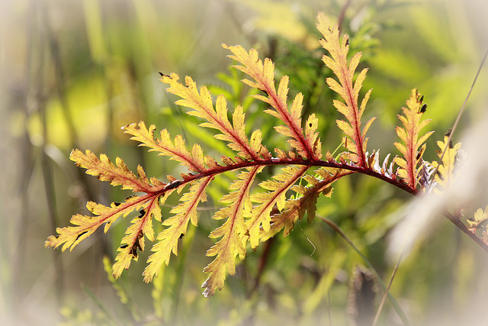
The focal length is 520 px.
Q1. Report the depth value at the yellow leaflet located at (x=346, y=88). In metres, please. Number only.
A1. 0.133

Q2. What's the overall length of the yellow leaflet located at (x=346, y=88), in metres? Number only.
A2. 0.041

